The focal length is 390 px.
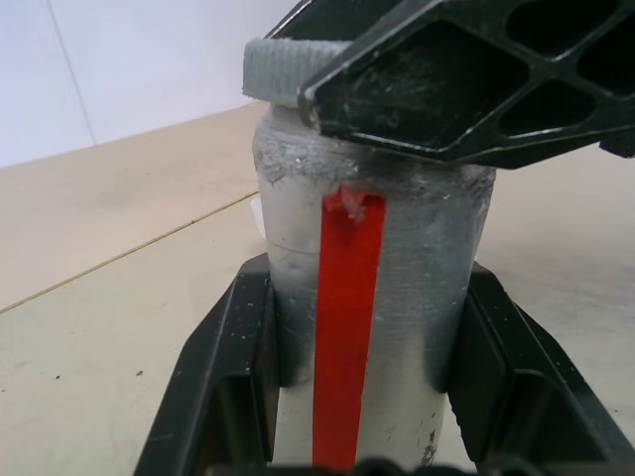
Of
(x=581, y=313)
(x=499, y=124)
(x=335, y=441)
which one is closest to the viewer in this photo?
(x=499, y=124)

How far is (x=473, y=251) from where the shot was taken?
69 mm

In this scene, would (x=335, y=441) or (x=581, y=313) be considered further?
(x=581, y=313)

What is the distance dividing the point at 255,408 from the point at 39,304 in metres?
0.284

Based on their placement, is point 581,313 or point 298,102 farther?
point 581,313

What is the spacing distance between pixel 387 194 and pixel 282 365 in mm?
43

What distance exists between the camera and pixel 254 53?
61 millimetres

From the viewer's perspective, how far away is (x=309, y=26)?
0.070 meters

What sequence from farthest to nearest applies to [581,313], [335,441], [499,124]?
1. [581,313]
2. [335,441]
3. [499,124]

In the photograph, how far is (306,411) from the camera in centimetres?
8.1

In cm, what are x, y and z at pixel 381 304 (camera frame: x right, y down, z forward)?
(1.0, 1.1, 6.4)

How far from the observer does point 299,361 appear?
0.077 meters

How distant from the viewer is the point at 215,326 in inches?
2.66

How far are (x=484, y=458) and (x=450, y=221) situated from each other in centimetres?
4.2

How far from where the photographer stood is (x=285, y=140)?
0.202 ft

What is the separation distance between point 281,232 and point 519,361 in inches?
1.69

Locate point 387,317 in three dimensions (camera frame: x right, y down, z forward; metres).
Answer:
(0.012, 0.013, 0.065)

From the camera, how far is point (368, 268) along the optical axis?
61 millimetres

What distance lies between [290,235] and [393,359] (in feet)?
0.094

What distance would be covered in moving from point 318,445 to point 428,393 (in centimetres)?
2.4

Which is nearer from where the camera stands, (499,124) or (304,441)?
(499,124)

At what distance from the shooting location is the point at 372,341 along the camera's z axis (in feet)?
0.222

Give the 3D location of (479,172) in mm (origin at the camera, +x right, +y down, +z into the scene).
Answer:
(25, -11, 61)
